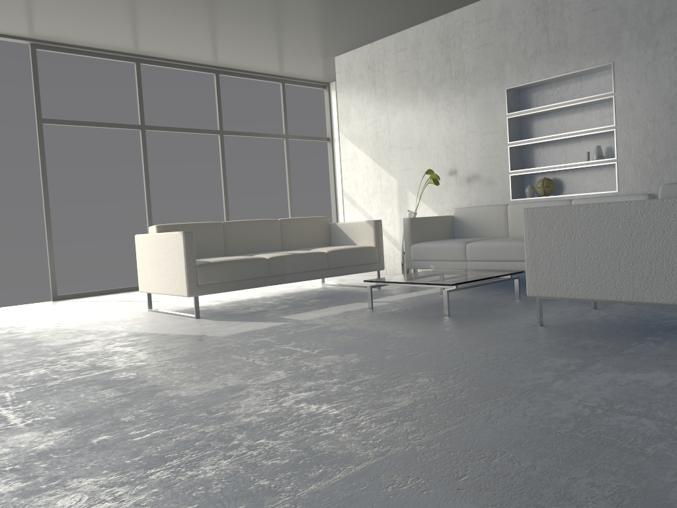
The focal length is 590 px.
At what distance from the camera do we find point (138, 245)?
4.41 m

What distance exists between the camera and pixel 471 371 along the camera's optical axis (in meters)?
2.16

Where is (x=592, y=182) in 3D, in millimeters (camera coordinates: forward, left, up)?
(4863, -2103, 595)

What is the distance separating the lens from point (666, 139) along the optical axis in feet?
13.9

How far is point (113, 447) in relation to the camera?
63.3 inches

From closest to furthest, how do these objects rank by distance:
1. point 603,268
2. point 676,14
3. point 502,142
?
point 603,268 → point 676,14 → point 502,142

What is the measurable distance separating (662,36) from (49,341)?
4.55 m

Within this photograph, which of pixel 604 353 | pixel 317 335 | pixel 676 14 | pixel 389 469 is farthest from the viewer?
pixel 676 14

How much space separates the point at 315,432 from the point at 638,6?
13.7 ft

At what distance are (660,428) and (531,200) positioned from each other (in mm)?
3764

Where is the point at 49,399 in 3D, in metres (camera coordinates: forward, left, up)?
(2.13, 1.05, -0.53)

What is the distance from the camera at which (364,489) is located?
1260 millimetres

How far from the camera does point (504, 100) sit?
17.0ft

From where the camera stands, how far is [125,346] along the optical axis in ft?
10.1

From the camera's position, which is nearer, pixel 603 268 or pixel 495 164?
pixel 603 268

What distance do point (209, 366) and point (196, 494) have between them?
4.11 feet

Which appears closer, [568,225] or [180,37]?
[568,225]

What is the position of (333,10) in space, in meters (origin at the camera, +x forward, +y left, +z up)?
(5.28, 0.04, 2.20)

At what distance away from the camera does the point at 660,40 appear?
4.20 metres

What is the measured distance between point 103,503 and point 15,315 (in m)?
4.10

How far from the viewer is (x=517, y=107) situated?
17.3 feet

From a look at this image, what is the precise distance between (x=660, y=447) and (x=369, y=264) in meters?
3.66
